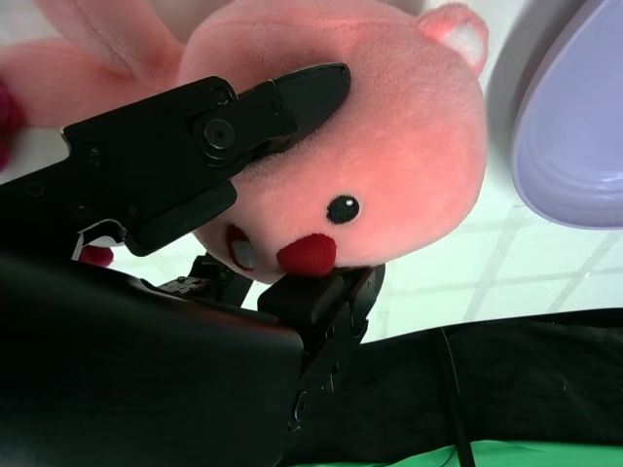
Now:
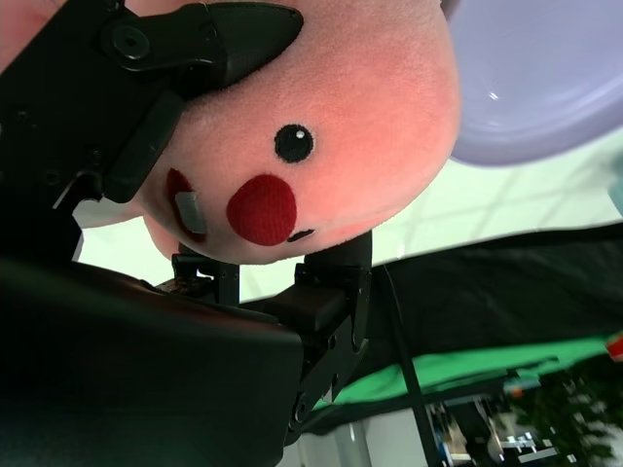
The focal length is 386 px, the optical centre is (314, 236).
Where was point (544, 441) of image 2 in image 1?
out of view
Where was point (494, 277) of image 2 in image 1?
[571, 357]
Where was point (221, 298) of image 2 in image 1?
on the gripper
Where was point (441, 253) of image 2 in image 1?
[508, 322]
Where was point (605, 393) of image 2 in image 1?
out of view
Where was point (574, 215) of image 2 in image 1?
out of view
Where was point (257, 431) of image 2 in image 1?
on the gripper
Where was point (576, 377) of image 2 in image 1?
out of view
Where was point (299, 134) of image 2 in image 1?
moved
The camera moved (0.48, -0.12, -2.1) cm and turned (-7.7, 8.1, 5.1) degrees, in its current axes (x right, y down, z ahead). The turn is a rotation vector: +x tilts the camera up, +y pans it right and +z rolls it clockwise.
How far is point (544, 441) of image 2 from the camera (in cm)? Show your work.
Same point in image 1: out of view, so can't triangulate
Depth by eye ≈ 378.8 cm
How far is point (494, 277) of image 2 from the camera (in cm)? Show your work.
Same point in image 1: (571, 357)
Lens distortion: small
Without the rotation = (571, 357) rotated by (7.7, -8.1, -5.1) degrees = (499, 277)
Shift in x = 499 − 494 = 5 px, too small to triangulate
Depth by eye ≈ 78.6 cm
